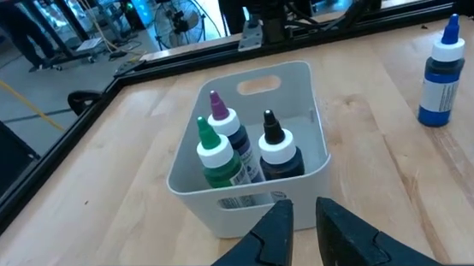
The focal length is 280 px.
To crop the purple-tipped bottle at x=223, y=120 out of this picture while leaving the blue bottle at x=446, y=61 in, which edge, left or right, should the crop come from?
left

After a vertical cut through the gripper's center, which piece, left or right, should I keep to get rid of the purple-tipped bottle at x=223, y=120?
right

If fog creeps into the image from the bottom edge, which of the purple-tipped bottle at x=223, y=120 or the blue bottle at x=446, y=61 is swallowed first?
the purple-tipped bottle

